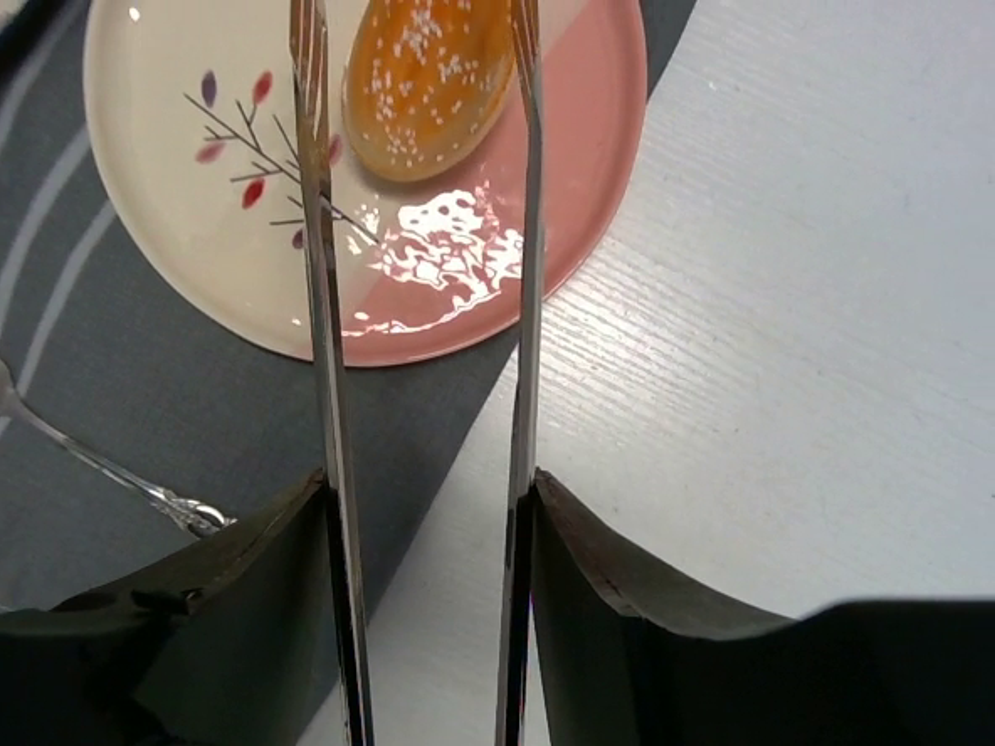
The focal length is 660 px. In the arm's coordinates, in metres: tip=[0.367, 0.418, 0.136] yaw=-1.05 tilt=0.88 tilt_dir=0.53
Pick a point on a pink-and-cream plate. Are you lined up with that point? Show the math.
Pink-and-cream plate: at (592, 185)
Going straight down, the gripper lands at: (447, 453)
Gap right in the picture: about 0.055 m
Gap up in the picture: about 0.102 m
Picture right, in the arm's axes = (cos(yaw), sin(yaw)) = (cos(-1.05), sin(-1.05)) = (0.498, -0.867)
Picture up, in the arm's axes = (-sin(yaw), cos(yaw)) = (0.867, 0.498)
Move = gap right * picture right + gap up * picture up = 0.055 * (0.498, -0.867) + 0.102 * (0.867, 0.498) = (0.116, 0.003) m
New position = tip + move = (0.367, 0.418) + (0.116, 0.003) = (0.483, 0.421) m
Distance to move = sqrt(0.116^2 + 0.003^2) = 0.116 m
Lined up (within 0.02 m)? 0.116 >= 0.02, so no
